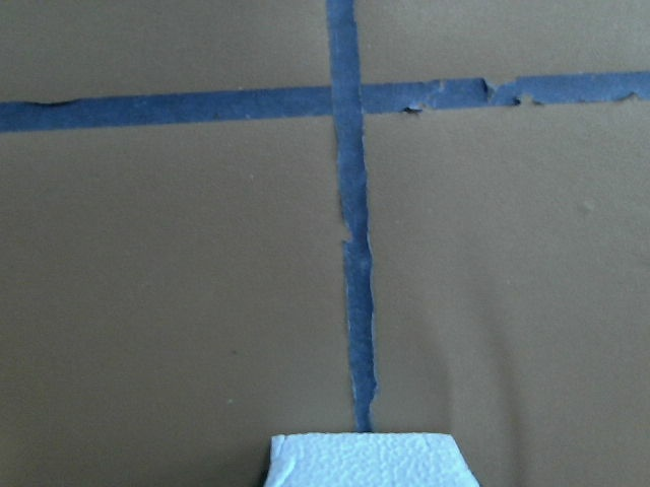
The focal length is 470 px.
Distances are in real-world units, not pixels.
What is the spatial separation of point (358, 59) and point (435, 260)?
7.3 cm

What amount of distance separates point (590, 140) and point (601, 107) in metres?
0.012

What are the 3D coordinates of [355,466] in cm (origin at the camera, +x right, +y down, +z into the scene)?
(0.9, 6.7, 14.1)

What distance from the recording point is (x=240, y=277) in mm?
157

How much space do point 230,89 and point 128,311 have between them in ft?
0.265

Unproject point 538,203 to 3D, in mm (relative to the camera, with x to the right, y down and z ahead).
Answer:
(73, -13, 161)

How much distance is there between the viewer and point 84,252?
154 millimetres

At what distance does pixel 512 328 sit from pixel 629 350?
1.67 inches

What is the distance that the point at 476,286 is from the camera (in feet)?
0.526

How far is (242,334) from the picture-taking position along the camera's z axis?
6.17 inches

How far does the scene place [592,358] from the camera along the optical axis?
162 millimetres

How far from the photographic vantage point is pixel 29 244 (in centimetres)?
15.3

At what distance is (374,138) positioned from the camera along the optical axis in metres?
0.158

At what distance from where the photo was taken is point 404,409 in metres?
0.159

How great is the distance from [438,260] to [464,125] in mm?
47

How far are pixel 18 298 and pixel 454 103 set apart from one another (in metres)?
0.158

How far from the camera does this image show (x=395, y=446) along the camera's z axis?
149 mm

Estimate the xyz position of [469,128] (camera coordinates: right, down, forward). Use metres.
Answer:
(0.049, -0.039, 0.160)
